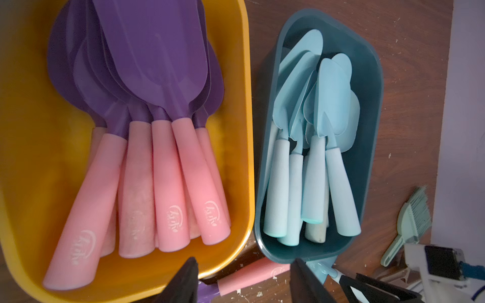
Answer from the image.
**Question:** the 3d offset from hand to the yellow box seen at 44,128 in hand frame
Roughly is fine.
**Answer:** left 15 cm; up 5 cm; forward 6 cm

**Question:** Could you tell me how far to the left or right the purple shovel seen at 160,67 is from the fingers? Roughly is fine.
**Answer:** left 6 cm

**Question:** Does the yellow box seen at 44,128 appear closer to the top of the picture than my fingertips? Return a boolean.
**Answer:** true

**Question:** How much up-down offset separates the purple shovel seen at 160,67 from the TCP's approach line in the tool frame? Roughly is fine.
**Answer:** up 9 cm

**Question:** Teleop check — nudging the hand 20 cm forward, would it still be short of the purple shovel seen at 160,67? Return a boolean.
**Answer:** false

